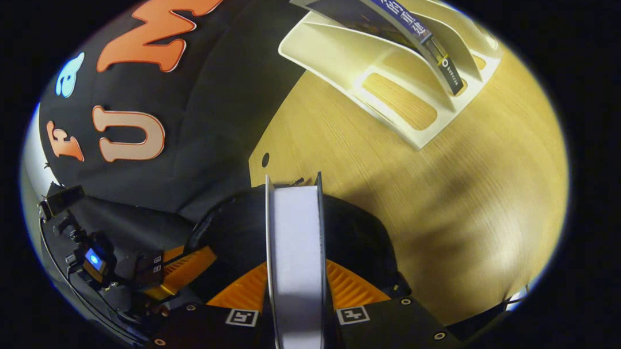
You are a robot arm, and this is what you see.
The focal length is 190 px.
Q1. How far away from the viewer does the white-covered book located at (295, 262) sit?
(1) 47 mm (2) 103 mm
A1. 2

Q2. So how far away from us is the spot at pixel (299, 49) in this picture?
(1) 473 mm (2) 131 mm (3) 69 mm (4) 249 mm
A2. 4

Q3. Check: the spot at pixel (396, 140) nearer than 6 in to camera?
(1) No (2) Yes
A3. 1

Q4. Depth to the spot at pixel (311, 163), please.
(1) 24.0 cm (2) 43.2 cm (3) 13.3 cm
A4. 2

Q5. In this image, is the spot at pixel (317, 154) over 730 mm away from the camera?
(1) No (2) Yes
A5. 1

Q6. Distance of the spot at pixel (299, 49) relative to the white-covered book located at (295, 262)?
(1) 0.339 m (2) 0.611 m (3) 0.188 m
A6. 1

